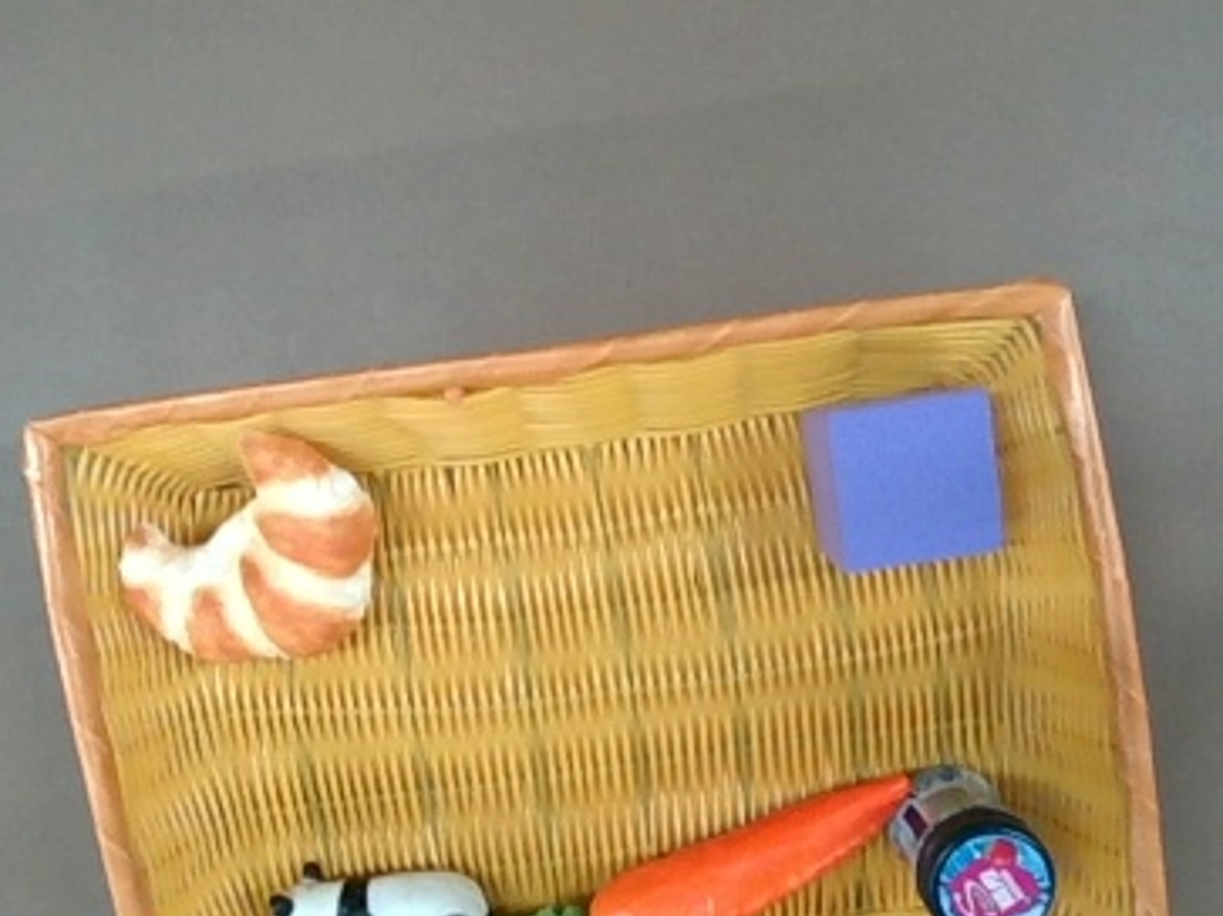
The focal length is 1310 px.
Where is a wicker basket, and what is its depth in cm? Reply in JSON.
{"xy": [608, 658], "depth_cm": 55.1}
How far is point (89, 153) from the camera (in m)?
0.539
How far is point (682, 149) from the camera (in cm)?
54.0
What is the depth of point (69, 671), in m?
0.490
